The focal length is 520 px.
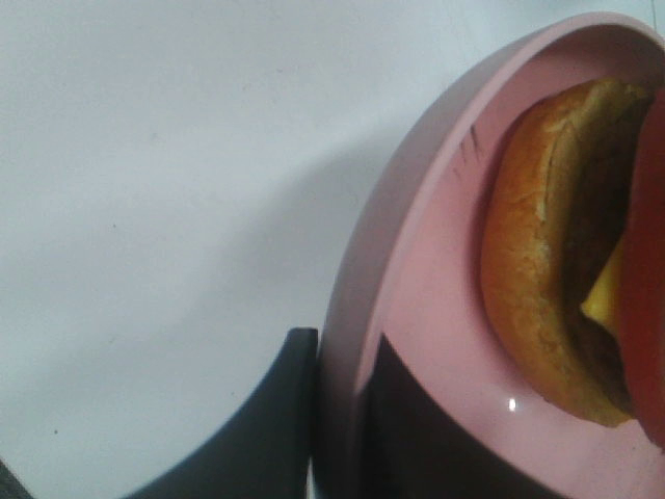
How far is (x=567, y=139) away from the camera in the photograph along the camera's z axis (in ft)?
0.419

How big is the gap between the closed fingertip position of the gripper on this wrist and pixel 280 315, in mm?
170

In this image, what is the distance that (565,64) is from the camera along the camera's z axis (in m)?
0.139

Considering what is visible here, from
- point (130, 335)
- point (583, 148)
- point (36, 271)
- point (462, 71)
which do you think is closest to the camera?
point (583, 148)

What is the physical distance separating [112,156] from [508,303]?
0.178m

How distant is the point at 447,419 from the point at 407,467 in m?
0.016

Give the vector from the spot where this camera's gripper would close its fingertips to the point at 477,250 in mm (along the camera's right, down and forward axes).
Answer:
(39, -26, 21)

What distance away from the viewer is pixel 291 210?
28.4cm

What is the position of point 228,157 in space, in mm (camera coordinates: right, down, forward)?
(-52, -36, 259)

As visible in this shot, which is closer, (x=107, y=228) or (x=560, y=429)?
(x=560, y=429)

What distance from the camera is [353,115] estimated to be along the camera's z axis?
30.1 centimetres

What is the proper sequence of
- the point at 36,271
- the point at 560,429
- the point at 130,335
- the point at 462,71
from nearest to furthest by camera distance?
the point at 560,429, the point at 36,271, the point at 130,335, the point at 462,71

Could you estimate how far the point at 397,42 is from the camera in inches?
12.34

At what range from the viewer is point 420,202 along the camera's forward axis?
0.086 metres

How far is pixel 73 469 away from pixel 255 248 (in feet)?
0.422

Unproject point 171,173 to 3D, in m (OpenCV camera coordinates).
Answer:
(-0.075, -0.027, 0.244)

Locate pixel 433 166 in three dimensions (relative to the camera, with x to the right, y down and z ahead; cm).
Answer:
(1.7, -1.1, 8.8)

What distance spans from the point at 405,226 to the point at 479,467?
0.120 ft

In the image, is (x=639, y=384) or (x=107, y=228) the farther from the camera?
(x=107, y=228)

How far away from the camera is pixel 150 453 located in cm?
25.3

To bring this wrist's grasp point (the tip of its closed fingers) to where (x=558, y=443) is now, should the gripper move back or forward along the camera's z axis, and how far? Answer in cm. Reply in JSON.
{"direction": "forward", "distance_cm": 3.9}

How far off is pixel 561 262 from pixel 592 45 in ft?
0.189

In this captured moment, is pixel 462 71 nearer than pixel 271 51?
No

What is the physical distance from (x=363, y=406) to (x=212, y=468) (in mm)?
31

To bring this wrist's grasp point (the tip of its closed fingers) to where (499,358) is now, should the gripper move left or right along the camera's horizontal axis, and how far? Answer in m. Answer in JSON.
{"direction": "right", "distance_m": 0.047}

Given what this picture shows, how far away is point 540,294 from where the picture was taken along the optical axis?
12.3cm

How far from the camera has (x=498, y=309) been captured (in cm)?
13.4
